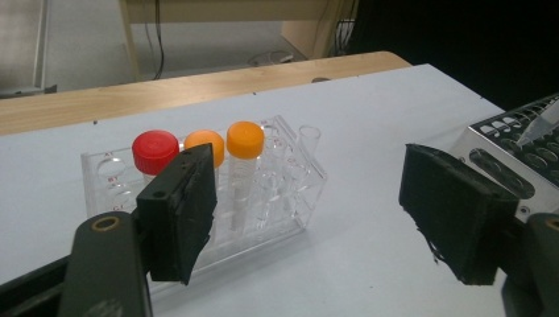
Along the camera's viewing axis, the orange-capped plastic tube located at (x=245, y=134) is 0.158 metres out.
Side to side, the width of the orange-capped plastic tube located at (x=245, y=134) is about 0.019 metres.
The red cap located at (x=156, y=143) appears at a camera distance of 0.135 metres.
